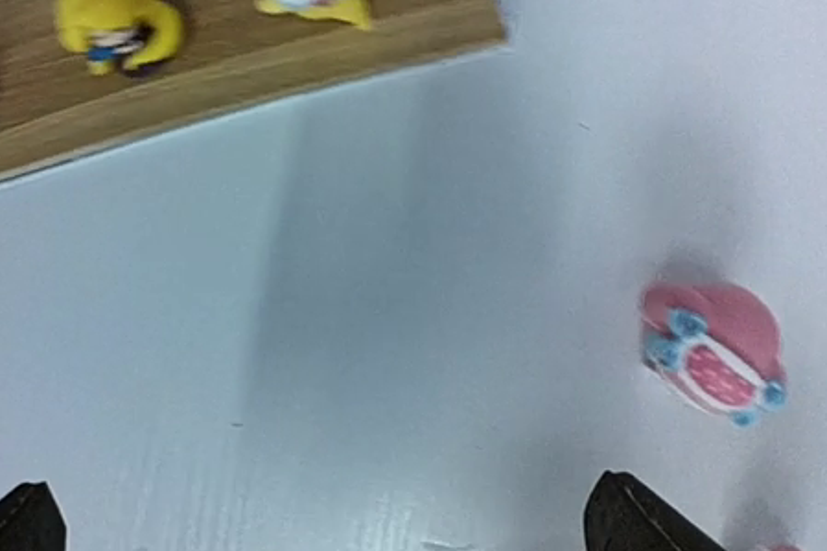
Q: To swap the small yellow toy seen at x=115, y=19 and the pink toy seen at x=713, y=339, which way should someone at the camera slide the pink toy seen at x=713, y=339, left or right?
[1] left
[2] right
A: [1] left
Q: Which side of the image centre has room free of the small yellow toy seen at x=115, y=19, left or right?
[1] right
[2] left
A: [1] right
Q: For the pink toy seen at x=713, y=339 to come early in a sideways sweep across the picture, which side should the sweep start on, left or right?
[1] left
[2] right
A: [2] right
